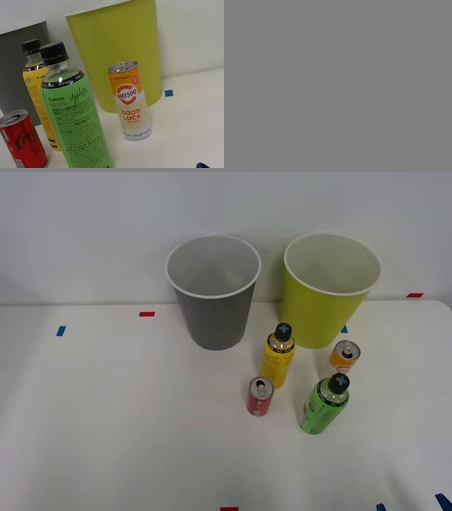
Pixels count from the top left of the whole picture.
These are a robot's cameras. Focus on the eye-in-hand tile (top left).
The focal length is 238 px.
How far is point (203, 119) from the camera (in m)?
0.438
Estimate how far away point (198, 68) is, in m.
0.651
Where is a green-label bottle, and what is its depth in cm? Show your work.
Position in the image: (78, 130)
Edges: (51, 123), (96, 109)
Size in pixels = sqrt((96 - 51)^2 + (123 - 109)^2) = 47 px
True size ≈ 5.9 cm
Distance from the camera = focal length * true size / size in pixels = 238 * 5.9 / 47 = 29.9 cm
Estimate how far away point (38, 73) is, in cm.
39.5
